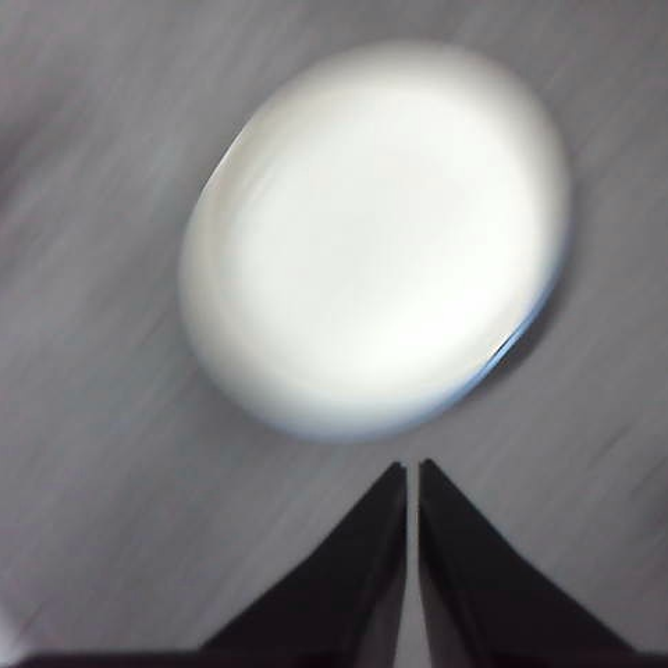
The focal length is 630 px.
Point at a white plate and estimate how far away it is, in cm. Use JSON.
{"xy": [375, 237], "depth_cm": 38.3}
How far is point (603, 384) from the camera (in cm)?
33.6
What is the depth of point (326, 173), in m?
0.404
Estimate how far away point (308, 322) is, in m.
0.368
